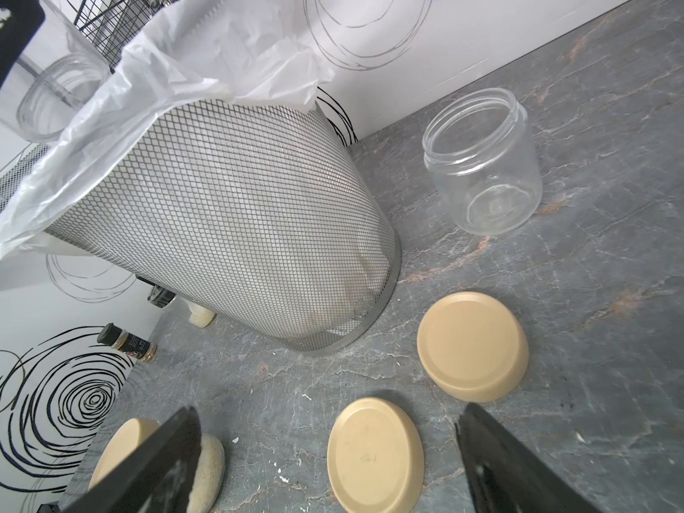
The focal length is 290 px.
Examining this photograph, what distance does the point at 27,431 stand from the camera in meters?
0.56

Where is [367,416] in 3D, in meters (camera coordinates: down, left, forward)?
(0.132, -0.022, 0.256)

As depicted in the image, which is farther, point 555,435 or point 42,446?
point 42,446

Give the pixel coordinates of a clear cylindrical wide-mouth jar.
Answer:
(57, 95)

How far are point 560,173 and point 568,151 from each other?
0.089 feet

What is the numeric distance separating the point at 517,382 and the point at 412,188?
0.26 m

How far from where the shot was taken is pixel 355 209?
28.6cm

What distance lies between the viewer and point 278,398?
13.85 inches

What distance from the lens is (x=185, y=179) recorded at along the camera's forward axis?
180 millimetres

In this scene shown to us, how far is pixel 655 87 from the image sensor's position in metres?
0.28

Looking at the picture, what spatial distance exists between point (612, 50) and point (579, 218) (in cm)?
21.9

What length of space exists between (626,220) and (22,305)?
0.98 metres

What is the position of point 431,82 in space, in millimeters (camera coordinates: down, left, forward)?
(-283, -155, 505)

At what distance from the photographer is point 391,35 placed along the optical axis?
0.47 meters

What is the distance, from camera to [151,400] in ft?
1.73

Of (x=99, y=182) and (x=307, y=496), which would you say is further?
(x=307, y=496)

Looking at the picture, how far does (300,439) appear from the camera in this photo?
0.996ft

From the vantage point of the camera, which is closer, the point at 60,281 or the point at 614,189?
the point at 614,189
